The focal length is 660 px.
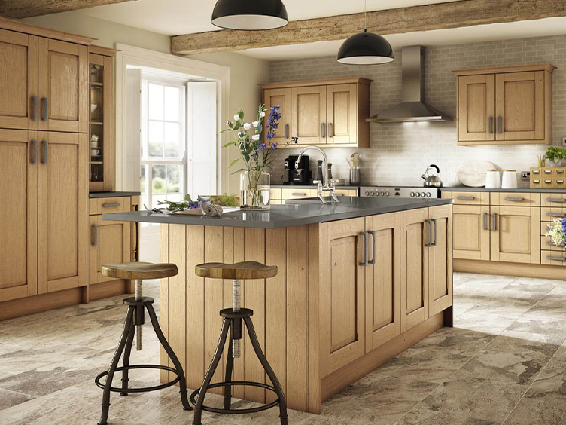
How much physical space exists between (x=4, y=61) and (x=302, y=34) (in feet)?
9.63

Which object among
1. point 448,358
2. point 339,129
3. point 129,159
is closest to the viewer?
point 448,358

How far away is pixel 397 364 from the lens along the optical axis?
13.2ft

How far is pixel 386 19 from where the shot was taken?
6.18m

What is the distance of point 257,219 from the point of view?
2.99 m

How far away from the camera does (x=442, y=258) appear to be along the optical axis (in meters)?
4.83

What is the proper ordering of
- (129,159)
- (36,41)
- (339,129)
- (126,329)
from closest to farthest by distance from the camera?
(126,329), (36,41), (129,159), (339,129)

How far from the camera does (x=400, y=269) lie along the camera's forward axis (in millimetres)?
4104

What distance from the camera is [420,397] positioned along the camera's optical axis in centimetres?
341

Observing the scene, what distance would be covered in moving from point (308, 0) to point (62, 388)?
3.92 metres

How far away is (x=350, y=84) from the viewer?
830cm

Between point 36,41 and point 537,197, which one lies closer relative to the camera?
point 36,41

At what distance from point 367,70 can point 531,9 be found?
323cm

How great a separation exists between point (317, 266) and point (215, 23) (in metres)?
1.43

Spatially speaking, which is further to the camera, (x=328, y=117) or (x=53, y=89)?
(x=328, y=117)

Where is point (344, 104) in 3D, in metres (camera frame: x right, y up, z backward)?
(0.77, 1.36, -8.35)

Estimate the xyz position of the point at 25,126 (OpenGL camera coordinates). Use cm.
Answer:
(-199, 67, -511)

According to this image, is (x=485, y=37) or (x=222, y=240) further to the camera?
(x=485, y=37)

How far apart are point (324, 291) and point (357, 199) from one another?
65.4 inches

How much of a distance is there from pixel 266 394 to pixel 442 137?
18.2 feet

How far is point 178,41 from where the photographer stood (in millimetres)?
7323

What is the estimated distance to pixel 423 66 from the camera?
322 inches

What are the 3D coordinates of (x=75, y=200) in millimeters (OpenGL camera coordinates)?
(-1743, 98, -5568)
